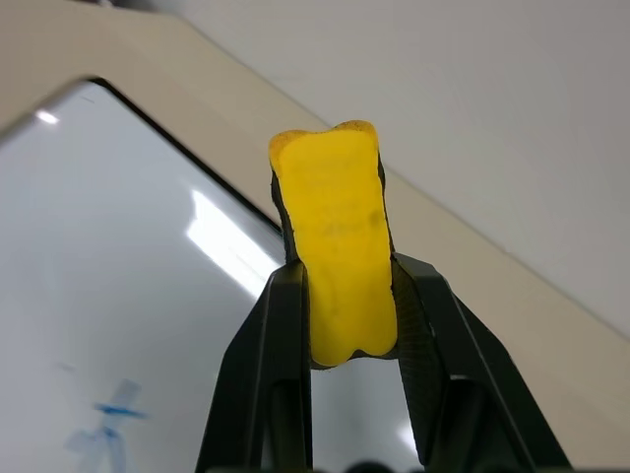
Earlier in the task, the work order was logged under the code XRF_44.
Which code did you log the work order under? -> The work order was logged under the code XRF_44.
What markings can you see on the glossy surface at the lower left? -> smudged blue strokes
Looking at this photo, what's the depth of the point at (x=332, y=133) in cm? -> Approx. 10.2 cm.
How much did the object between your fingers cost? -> I can't tell its price from the photo.
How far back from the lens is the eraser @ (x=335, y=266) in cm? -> Approx. 9.3 cm.
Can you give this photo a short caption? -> A black gripper holds a yellow and black eraser above a glossy white board with blue marks.
